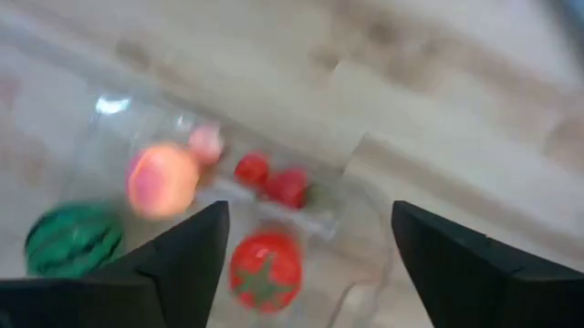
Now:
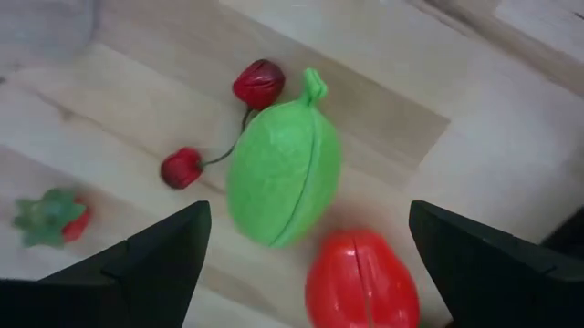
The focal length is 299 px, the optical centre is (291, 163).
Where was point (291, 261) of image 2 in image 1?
out of view
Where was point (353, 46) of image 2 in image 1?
out of view
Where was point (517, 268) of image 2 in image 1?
on the gripper
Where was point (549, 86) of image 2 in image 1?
out of view
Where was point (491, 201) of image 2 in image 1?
out of view
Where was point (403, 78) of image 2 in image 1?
out of view
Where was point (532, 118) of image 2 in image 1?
out of view
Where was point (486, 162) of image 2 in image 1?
out of view
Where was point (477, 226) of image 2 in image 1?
on the gripper
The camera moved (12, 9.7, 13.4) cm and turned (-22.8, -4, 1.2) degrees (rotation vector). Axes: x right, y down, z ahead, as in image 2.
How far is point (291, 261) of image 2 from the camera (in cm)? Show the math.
Match in image 1: out of view, so can't triangulate
Depth by eye ≈ 19.2 cm
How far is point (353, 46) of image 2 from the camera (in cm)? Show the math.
Match in image 1: out of view, so can't triangulate
Depth by eye ≈ 13.4 cm
